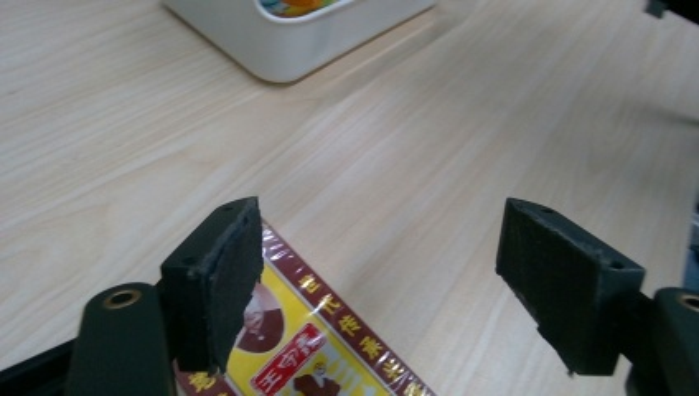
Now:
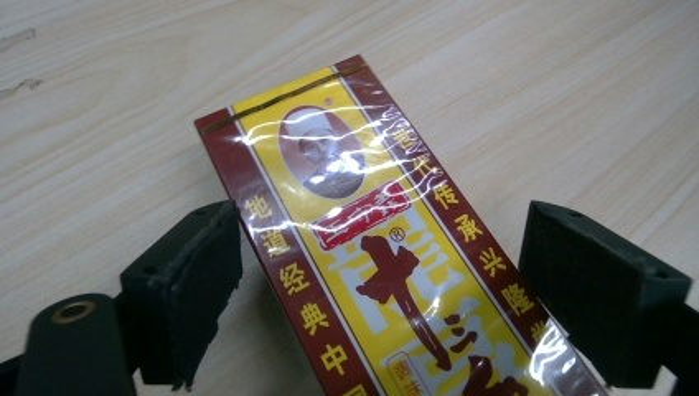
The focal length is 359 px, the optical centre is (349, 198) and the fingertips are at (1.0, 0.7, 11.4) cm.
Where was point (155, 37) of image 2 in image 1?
[73, 209]
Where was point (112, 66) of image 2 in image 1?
[29, 246]
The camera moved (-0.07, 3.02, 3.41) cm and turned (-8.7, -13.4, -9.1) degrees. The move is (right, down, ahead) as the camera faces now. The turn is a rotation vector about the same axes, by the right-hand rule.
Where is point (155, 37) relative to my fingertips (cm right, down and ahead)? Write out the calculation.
Same point in image 1: (73, 209)
Lens distortion: small
With the camera's turn undone = (73, 209) rotated by (8.7, 13.4, 9.1) degrees = (190, 124)
Parallax in y = 124 − 37 = 87 px
Pixels from centre = 124 − 198 = -74 px
Depth = (focal length × move down − pixels from centre × move ahead) / parallax = (359 × 3.02 − (-74) × 3.41) / 87 = (1084.18 − (-252.34)) / 87 = 1336.52 / 87 = 15.4 cm
Right of the camera = (x − centre x) × depth / focal length = (155 − 349) × 15.4 / 359 = -8.3 cm
Down from the camera = (y − centre y) × depth / focal length = (37 − 198) × 15.4 / 359 = -6.9 cm
Offset = (right, down, depth) − fingertips = (-8.3, -6.9, 15.4) − (1.0, 0.7, 11.4) = (-9.3, -7.6, 4.0) cm
Between the fingers? no
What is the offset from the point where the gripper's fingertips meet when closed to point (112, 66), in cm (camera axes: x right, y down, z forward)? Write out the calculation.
Same point in image 1: (29, 246)
Lens distortion: small
With the camera's turn undone = (29, 246) rotated by (8.7, 13.4, 9.1) degrees = (156, 151)
Parallax in y = 151 − 66 = 85 px
Pixels from centre = 151 − 198 = -47 px
Depth = (focal length × move down − pixels from centre × move ahead) / parallax = (359 × 3.02 − (-47) × 3.41) / 85 = (1084.18 − (-160.27)) / 85 = 1244.45 / 85 = 14.6 cm
Right of the camera = (x − centre x) × depth / focal length = (112 − 349) × 14.6 / 359 = -9.6 cm
Down from the camera = (y − centre y) × depth / focal length = (66 − 198) × 14.6 / 359 = -5.4 cm
Offset = (right, down, depth) − fingertips = (-9.6, -5.4, 14.6) − (1.0, 0.7, 11.4) = (-10.6, -6.1, 3.2) cm
Between the fingers? no
